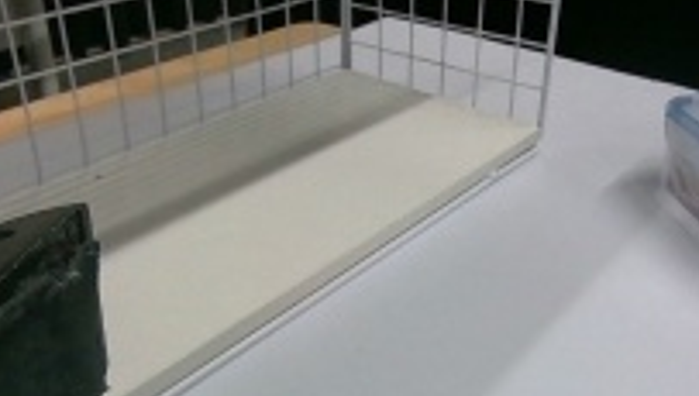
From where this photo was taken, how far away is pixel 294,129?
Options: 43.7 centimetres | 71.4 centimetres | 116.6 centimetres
43.7 centimetres
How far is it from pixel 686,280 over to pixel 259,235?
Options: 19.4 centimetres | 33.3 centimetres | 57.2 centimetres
19.4 centimetres
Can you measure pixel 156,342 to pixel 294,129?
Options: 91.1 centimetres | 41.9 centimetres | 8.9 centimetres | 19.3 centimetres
19.3 centimetres
